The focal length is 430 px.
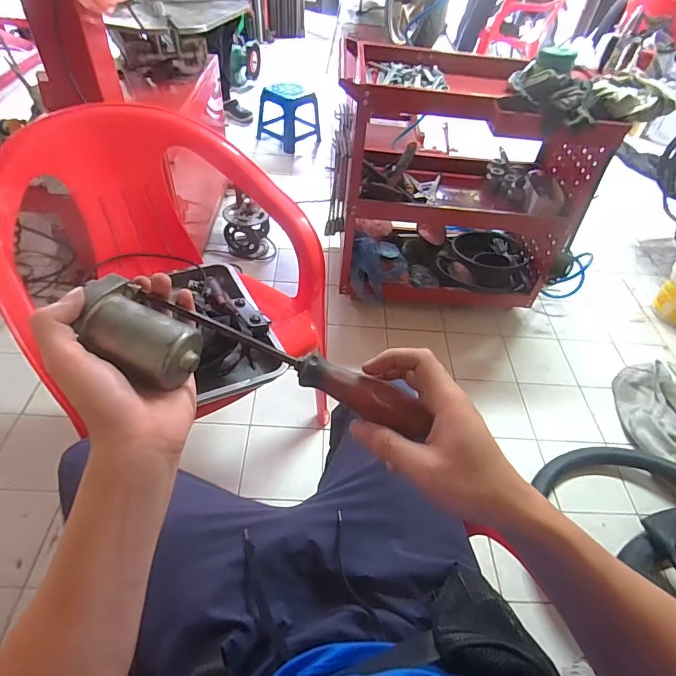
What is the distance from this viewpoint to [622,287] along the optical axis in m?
1.619

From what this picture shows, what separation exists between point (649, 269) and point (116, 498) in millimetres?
2065

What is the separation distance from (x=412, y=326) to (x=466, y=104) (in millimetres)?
666

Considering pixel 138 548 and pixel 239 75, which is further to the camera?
pixel 239 75

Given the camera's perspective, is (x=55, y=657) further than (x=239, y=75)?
No

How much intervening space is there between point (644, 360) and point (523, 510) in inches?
54.24

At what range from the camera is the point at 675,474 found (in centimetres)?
108.9

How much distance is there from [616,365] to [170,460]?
1.482 metres

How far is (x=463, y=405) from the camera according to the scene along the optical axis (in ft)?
0.992

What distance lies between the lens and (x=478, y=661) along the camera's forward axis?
1.255 ft

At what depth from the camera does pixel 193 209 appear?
1590 mm

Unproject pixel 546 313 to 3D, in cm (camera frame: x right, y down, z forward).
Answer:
(73.0, -8.5, 152.8)

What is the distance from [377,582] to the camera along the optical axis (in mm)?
460

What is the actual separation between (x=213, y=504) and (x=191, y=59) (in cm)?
132.9

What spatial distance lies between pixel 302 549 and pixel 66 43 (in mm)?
1088

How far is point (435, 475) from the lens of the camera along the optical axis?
0.290m

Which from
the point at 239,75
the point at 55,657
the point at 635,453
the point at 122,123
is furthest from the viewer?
the point at 239,75

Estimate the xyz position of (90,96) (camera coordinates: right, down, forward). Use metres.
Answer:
(-0.557, -0.541, 0.970)

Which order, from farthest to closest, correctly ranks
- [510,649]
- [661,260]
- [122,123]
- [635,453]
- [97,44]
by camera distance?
[661,260] → [635,453] → [97,44] → [122,123] → [510,649]

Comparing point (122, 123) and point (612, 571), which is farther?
point (122, 123)

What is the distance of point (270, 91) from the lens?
6.575 ft

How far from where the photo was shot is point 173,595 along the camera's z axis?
435 mm

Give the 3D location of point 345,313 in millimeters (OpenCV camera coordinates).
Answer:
(25, -84, 1474)
